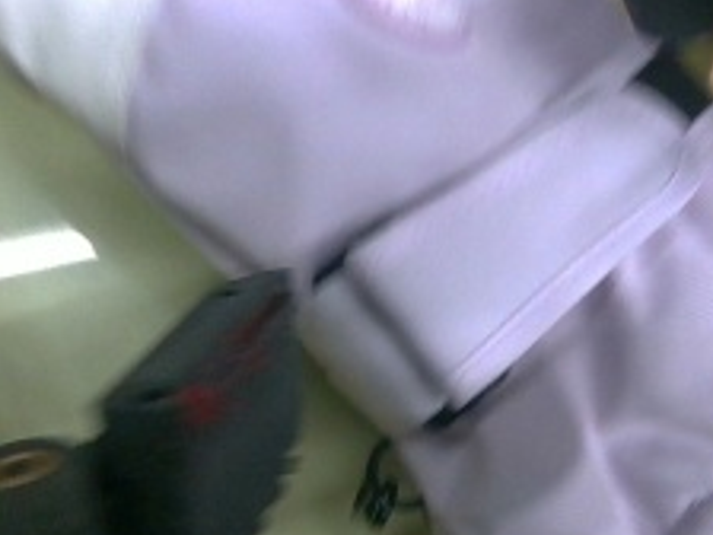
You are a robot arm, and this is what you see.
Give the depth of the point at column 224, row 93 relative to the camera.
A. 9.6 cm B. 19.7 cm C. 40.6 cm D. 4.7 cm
A
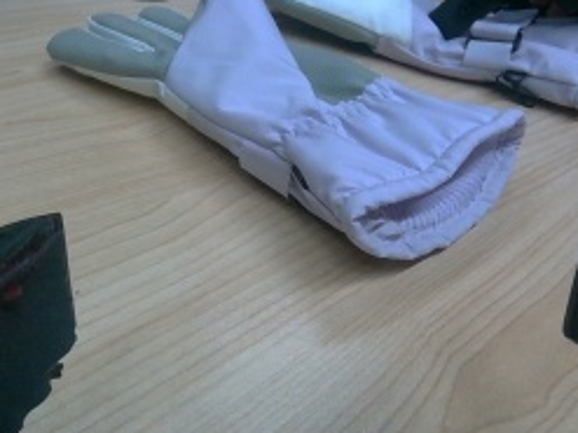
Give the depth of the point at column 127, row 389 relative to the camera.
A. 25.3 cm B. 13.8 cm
B
